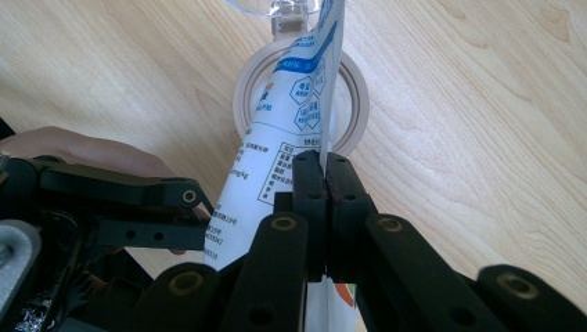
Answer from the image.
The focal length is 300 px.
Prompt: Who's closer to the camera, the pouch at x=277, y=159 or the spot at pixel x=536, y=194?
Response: the pouch at x=277, y=159

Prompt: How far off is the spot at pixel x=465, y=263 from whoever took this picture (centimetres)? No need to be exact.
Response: around 28 centimetres

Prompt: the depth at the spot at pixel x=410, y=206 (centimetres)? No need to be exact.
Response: around 27 centimetres

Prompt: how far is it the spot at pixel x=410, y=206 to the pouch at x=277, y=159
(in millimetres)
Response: around 187 millimetres

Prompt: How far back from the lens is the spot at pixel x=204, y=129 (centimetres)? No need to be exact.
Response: around 26 centimetres

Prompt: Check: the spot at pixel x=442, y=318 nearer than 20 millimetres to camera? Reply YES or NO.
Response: NO

